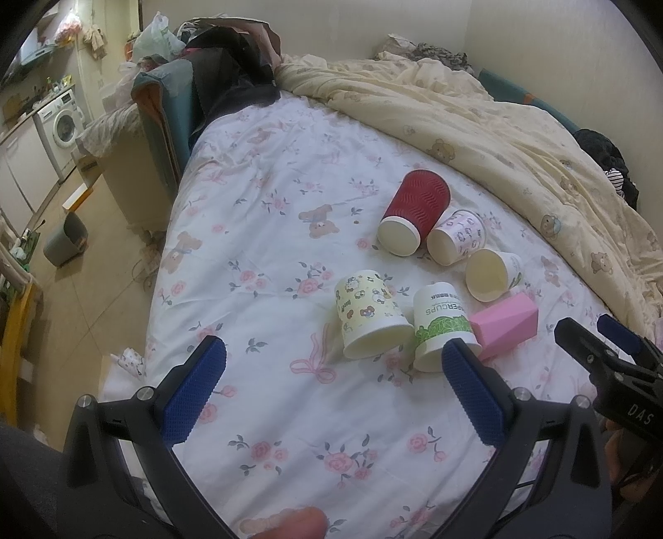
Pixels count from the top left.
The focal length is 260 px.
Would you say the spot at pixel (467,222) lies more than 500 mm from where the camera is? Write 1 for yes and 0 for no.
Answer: 0
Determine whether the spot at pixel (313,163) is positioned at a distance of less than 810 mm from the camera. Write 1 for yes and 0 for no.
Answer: 1
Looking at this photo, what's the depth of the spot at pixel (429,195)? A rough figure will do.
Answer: 342 mm
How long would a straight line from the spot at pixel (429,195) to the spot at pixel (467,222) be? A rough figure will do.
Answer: 67 mm
